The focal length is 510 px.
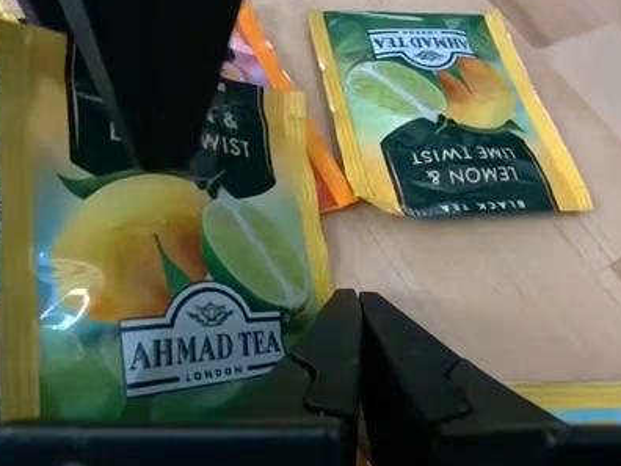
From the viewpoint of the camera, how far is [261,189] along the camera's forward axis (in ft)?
0.358

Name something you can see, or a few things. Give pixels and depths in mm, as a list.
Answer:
- lemon-and-lime tea sachet (152,297): 94 mm

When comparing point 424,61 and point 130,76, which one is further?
point 424,61

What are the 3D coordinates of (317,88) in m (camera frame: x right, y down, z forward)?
(0.002, -0.040, 0.139)

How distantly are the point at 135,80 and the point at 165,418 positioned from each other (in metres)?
0.056

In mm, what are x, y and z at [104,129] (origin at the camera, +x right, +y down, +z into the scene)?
(-41, -20, 101)

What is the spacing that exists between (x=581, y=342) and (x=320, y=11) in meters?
0.116

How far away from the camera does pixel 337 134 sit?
131mm

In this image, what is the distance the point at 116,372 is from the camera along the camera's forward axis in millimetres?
89

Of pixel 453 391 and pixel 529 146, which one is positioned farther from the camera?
pixel 529 146

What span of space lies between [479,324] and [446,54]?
0.082m

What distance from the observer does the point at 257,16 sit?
0.150m

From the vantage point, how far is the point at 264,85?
134mm

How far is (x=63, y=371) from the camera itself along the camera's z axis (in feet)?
0.290

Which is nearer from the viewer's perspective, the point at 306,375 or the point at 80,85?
the point at 306,375

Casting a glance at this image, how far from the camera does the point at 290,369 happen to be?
0.230 ft

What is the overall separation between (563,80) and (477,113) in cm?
4.4

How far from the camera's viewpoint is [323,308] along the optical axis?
0.095m
